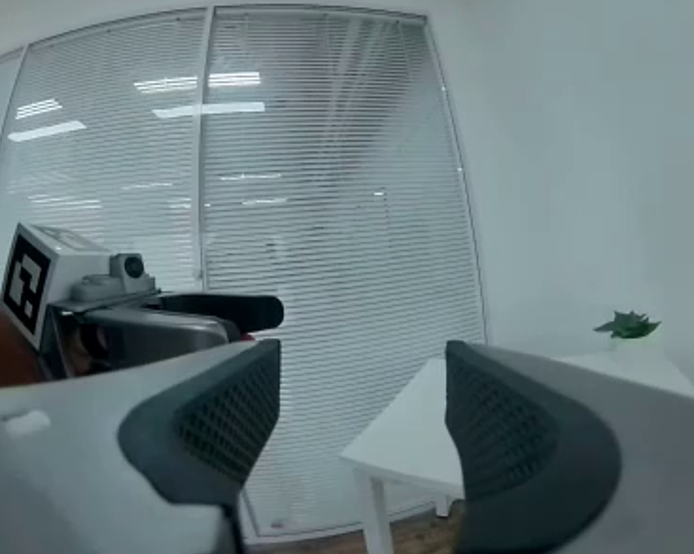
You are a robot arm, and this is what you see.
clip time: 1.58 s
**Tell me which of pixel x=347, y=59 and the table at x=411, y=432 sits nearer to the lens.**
table at x=411, y=432

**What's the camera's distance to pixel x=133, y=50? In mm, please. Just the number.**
833

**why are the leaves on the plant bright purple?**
they're not purple, they're green.

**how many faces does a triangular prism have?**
a triangular prism has five faces.

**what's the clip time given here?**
the clip time is 1.58 s.

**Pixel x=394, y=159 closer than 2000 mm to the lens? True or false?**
True

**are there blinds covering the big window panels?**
yes, horizontal blinds cover the big panels.

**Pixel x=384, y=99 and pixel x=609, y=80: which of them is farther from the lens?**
pixel x=384, y=99

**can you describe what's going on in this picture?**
a pair of dark-tipped gripper fingers reaches into a room with pale walls and large glass panels covered by blinds. there's a white table with a small green plant toward the right, and another device with a black and white square marker on the left.

